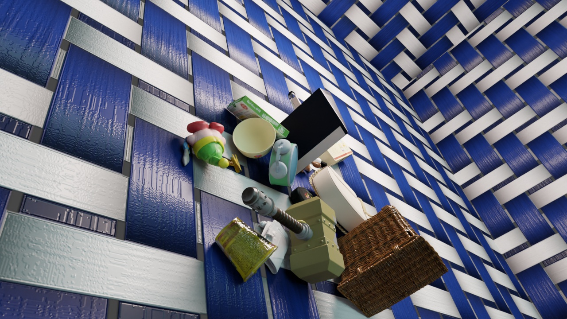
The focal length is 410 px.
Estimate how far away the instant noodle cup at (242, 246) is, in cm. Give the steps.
Endpoints: (221, 229), (261, 265)
True size ≈ 11.1 cm
Size in pixels = √((261 - 221)² + (265 - 229)²) = 54 px
Depth = focal length · true size / size in pixels = 410 · 11.1 / 54 = 84.3 cm
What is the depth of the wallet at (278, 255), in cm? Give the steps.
Endpoints: (268, 221), (275, 274)
True size ≈ 12.6 cm
Size in pixels = √((275 - 268)² + (274 - 221)²) = 53 px
Depth = focal length · true size / size in pixels = 410 · 12.6 / 53 = 97.5 cm
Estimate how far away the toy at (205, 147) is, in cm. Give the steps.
Endpoints: (182, 162), (229, 162)
True size ≈ 11.3 cm
Size in pixels = 229 - 182 = 47 px
Depth = focal length · true size / size in pixels = 410 · 11.3 / 47 = 98.6 cm
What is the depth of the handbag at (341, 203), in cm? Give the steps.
Endpoints: (319, 169), (360, 223)
True size ≈ 21.1 cm
Size in pixels = √((360 - 319)² + (223 - 169)²) = 68 px
Depth = focal length · true size / size in pixels = 410 · 21.1 / 68 = 127.2 cm
